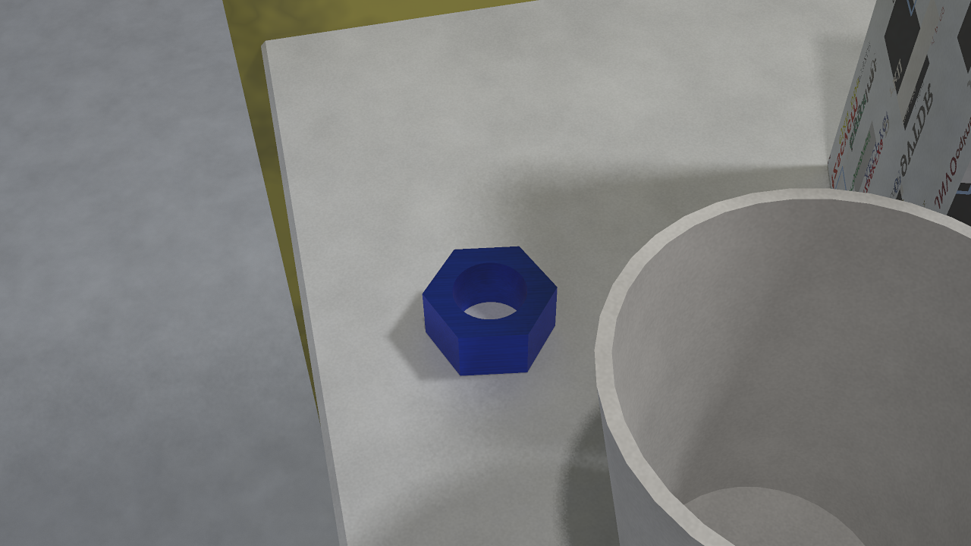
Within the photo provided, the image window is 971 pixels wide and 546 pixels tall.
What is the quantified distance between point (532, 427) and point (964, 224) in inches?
4.80

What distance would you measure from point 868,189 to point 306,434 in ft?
3.39

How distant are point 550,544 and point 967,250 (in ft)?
0.39

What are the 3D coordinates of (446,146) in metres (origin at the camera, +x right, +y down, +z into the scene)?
(-0.013, -0.042, 0.357)

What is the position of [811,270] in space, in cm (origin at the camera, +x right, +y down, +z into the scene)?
(6.7, -0.1, 22.1)

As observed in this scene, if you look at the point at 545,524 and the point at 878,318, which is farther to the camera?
the point at 545,524

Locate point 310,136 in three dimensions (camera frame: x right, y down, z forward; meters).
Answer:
(-0.059, -0.046, 0.362)

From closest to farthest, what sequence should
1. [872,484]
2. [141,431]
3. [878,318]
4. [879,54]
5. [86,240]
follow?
1. [878,318]
2. [872,484]
3. [879,54]
4. [141,431]
5. [86,240]

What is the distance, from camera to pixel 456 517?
26.5 cm

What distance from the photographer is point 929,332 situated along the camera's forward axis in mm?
217

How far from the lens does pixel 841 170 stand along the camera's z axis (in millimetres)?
328

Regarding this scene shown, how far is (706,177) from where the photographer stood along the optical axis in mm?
345

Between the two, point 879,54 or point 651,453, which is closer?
point 651,453

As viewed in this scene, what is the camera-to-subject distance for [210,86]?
1696 millimetres

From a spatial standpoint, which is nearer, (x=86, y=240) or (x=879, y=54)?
(x=879, y=54)

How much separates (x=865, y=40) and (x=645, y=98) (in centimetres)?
8.3

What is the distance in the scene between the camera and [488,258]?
0.984ft

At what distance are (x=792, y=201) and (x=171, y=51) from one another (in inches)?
66.44

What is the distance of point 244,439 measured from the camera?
1252 mm

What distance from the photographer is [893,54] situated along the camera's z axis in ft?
0.92

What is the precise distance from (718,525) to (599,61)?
189 millimetres

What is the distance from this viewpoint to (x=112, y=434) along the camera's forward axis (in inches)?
49.58

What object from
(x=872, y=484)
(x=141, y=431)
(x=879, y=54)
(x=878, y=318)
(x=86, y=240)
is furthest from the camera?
(x=86, y=240)
